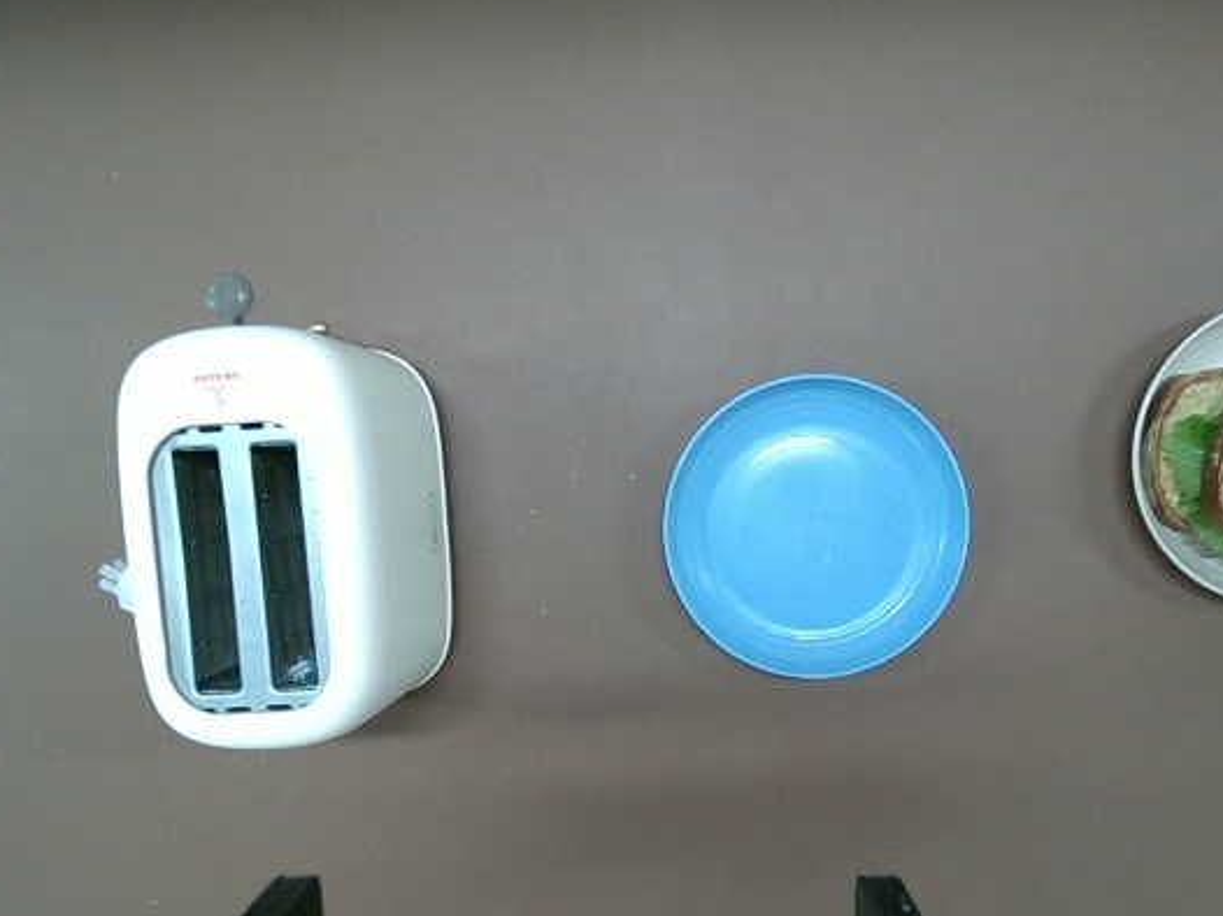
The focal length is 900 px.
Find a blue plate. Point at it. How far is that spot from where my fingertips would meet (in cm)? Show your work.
Where the fingertips would meet: pixel (592, 894), depth ≈ 16.4 cm
Blue plate: pixel (814, 519), depth ≈ 60.6 cm
Forward = object depth − fingertip depth = 60.6 − 16.4 = 44.2 cm
Right of the fingertips ≈ 12.1 cm
Down from the fingertips ≈ -8.6 cm
Total distance = √(forward² + right² + down²) = √(44.2² + 12.1² + (-8.6)²) = 46.6 cm
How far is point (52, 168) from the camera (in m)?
0.610
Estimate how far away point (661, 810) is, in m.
0.636
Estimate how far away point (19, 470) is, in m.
0.631
